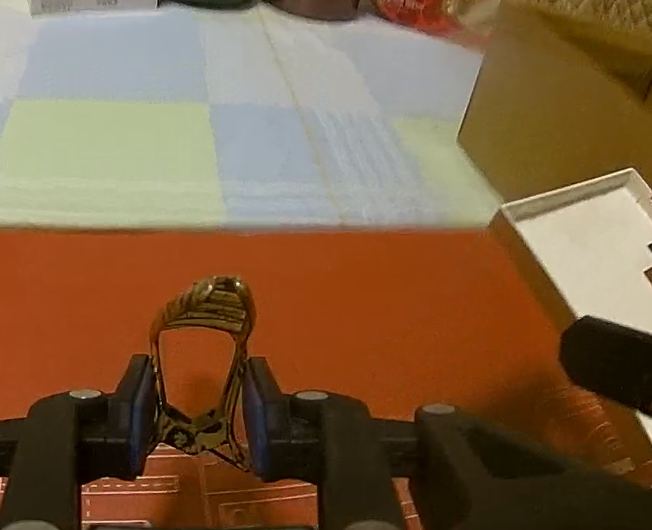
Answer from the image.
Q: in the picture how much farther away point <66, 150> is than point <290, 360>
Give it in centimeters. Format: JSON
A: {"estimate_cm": 7.0}
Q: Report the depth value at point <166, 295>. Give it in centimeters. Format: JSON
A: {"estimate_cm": 28.7}
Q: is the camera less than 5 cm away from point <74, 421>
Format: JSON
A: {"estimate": false}
